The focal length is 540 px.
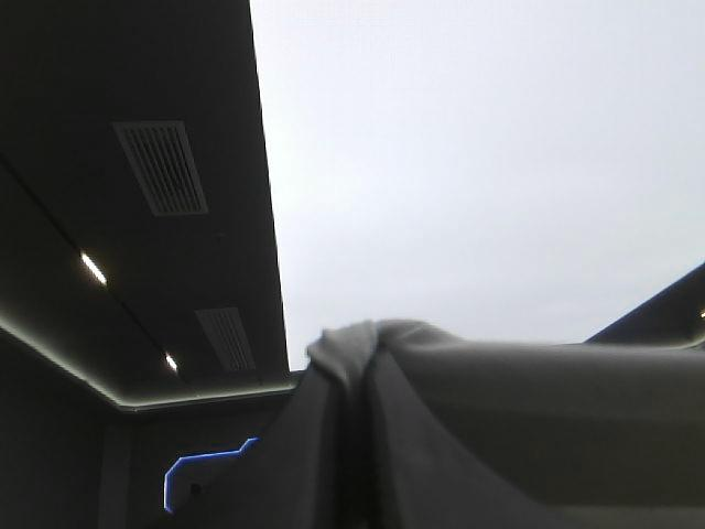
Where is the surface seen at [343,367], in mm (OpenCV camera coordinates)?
(-1, 25, 103)

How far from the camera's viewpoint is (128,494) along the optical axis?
5.011 m

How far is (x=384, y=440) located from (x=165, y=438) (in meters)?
5.689

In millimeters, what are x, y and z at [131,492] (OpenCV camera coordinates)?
(-1967, 2319, 5007)

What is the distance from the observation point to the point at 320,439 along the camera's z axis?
0.079 m

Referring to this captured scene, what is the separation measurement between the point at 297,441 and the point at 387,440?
1.3 cm

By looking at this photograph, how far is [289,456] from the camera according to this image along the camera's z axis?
0.074 m

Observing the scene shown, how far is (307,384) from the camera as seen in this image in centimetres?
9.6

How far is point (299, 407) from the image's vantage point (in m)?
0.088

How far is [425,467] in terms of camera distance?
0.071 meters

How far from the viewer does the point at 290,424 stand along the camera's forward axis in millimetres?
83

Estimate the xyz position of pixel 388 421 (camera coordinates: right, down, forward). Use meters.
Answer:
(0.006, 0.028, 0.084)

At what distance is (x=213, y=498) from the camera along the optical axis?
6.5cm

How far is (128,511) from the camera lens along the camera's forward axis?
496.5 centimetres
